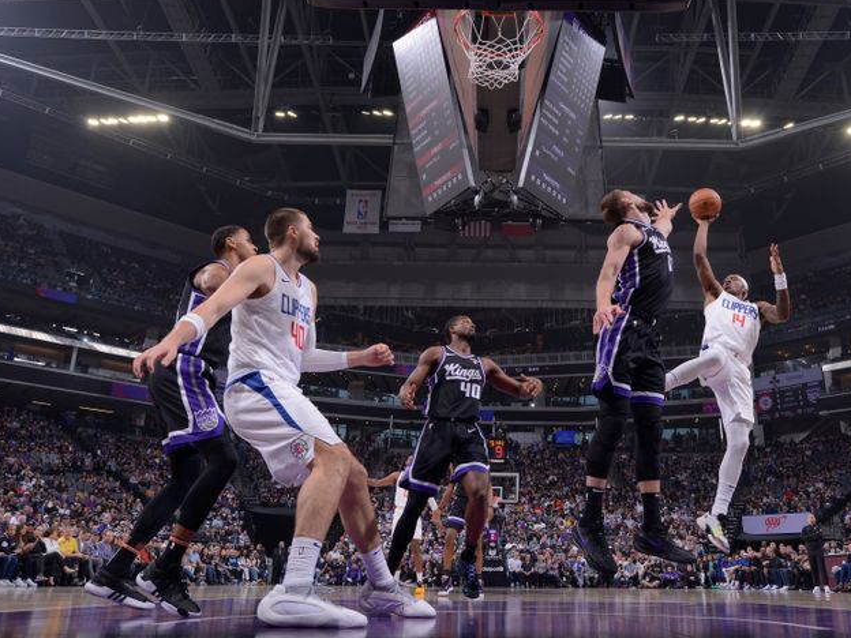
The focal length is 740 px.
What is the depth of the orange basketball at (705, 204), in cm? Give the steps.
Edges: (687, 204), (722, 204)
Actual size ≈ 26.2 cm
Size in the image = 722 - 687 = 35 px
Distance from the camera = focal length * actual size / size in the image = 740 * 26.2 / 35 = 553.9 cm
